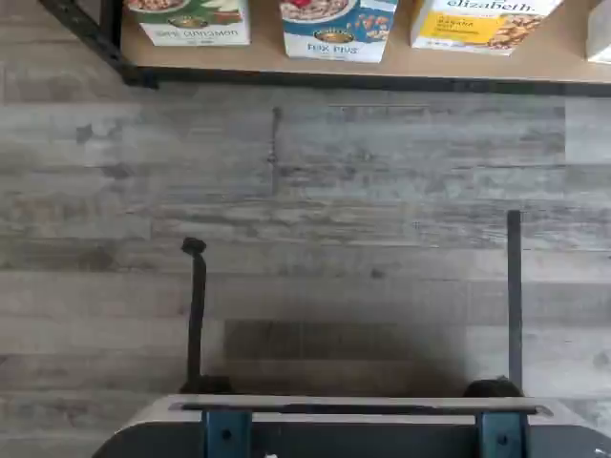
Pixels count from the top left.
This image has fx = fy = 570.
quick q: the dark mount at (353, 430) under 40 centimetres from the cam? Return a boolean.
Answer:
False
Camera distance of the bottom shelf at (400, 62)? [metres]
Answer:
Around 0.769 metres.
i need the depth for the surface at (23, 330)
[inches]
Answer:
About 33.0 inches.
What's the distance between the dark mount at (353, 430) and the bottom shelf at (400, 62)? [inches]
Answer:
18.9 inches
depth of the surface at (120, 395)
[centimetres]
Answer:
84.2 centimetres, roughly.
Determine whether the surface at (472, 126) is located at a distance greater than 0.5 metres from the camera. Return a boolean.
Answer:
True
